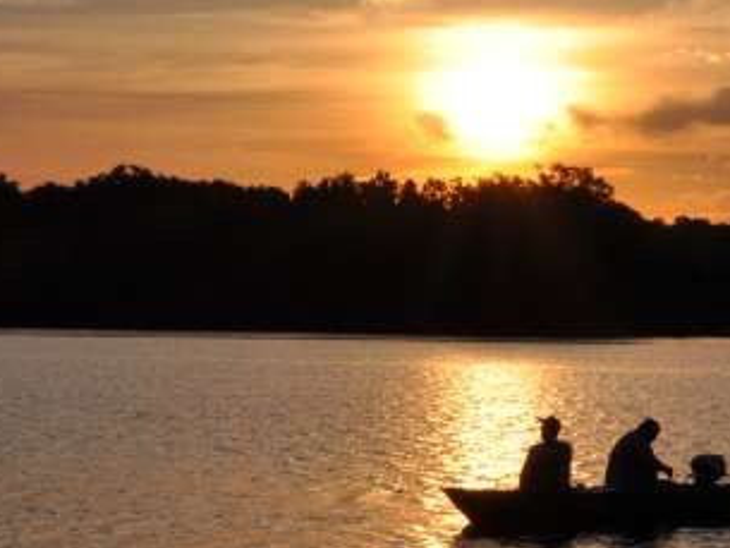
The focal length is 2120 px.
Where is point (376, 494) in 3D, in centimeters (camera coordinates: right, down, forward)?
(35, 689, 6701)

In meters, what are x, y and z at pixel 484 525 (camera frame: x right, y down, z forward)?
(2.91, 6.17, 52.86)

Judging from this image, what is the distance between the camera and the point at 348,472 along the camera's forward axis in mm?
75474

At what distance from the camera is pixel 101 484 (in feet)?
223

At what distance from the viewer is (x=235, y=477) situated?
72.2 metres

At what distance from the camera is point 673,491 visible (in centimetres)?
5465

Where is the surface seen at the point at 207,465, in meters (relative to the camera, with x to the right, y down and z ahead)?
(-5.74, 6.96, 77.15)

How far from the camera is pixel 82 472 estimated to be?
72765 millimetres

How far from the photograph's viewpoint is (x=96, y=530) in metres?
54.4

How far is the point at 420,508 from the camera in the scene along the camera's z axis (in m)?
62.4

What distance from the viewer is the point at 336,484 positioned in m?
70.3

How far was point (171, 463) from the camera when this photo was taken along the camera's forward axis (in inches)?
3072
